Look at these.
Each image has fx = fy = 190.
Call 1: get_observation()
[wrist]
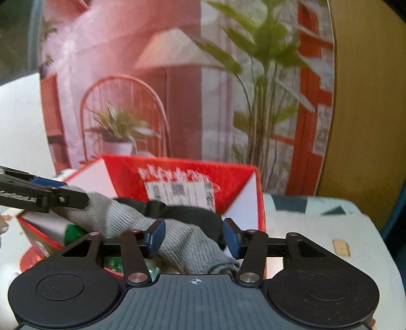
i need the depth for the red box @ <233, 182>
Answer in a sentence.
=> The red box @ <233, 182> appears at a camera distance of 0.322 meters.
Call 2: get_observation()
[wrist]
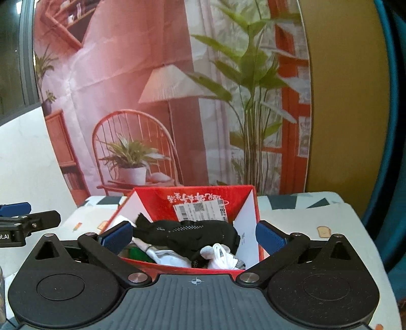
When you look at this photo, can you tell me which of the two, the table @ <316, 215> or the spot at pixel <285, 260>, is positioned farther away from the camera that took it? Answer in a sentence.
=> Between the table @ <316, 215> and the spot at pixel <285, 260>, the object deeper in the scene is the table @ <316, 215>.
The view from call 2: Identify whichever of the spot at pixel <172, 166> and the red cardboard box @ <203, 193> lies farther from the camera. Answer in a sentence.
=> From the camera's viewpoint, the farther of the spot at pixel <172, 166> and the red cardboard box @ <203, 193> is the spot at pixel <172, 166>.
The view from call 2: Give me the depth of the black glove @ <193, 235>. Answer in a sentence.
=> In camera coordinates, the black glove @ <193, 235> has a depth of 0.361 meters.
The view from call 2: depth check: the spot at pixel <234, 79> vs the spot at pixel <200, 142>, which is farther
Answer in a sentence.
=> Depth comparison of the spot at pixel <234, 79> and the spot at pixel <200, 142>: the farther is the spot at pixel <200, 142>.
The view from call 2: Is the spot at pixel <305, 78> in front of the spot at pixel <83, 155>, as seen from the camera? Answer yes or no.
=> Yes
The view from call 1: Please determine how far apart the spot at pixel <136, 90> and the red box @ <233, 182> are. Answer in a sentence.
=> The Euclidean distance from the spot at pixel <136, 90> to the red box @ <233, 182> measures 0.484 meters.
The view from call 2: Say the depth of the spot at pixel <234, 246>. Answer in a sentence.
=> The image puts the spot at pixel <234, 246> at a depth of 0.373 meters.
